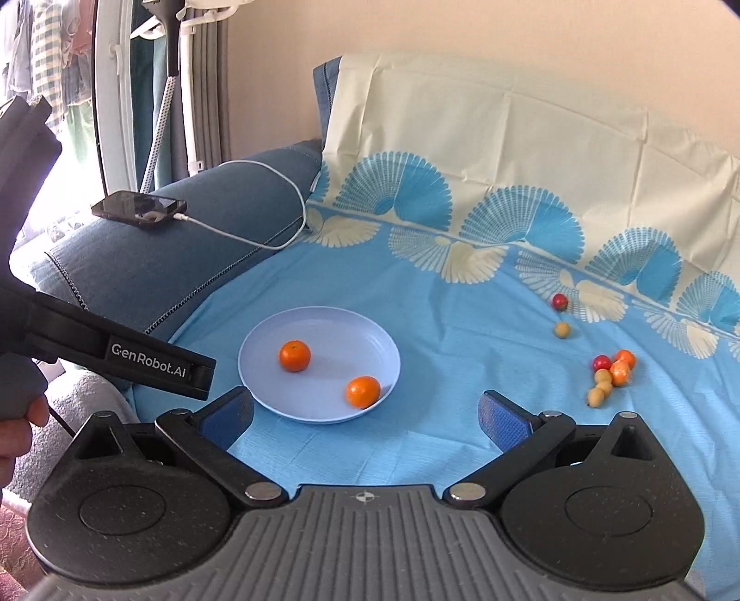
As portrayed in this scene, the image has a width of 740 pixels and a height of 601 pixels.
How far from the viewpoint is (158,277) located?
0.405 m

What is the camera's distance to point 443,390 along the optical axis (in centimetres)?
41.8

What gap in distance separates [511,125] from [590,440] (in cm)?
72.0

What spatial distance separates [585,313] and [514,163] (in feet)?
1.114

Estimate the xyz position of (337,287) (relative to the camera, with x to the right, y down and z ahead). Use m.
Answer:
(-0.048, -0.038, 0.581)

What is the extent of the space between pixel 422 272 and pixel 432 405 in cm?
29.6

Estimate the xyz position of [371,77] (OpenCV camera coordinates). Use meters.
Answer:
(0.012, -0.525, 0.654)

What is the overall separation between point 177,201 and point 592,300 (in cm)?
76.2

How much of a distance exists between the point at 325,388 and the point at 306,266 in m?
0.292

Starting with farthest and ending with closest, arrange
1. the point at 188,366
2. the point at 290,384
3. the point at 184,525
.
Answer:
the point at 290,384, the point at 188,366, the point at 184,525

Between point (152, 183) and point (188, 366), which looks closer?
point (188, 366)

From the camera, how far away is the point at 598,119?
1.737 ft

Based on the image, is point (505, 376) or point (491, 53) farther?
point (491, 53)

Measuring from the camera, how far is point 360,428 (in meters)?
0.364

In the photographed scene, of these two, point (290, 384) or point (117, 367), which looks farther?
point (290, 384)

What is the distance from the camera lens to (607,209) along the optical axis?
1.938 ft

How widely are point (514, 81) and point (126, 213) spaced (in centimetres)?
76.0

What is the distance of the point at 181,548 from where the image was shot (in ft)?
0.125

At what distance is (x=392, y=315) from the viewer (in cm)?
53.2

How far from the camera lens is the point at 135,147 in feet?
2.678

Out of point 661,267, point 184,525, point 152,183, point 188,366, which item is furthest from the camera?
point 152,183

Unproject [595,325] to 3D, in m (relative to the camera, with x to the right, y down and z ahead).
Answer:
(0.418, 0.028, 0.531)

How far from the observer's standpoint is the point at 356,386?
37.3 centimetres
